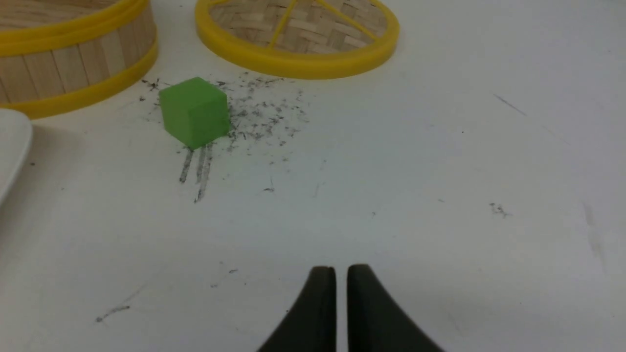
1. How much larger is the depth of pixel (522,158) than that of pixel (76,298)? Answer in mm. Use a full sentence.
The additional distance from the camera to pixel (522,158), beyond pixel (76,298), is 134 millimetres.
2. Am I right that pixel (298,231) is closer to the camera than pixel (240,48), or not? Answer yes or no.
yes
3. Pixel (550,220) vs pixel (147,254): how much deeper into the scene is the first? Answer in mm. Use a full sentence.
Depth-wise, pixel (550,220) exceeds pixel (147,254) by 58 millimetres.
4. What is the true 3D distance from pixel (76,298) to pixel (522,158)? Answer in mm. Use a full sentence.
The segment joining pixel (76,298) and pixel (522,158) has a length of 330 millimetres.
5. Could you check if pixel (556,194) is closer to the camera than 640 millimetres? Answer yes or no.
yes
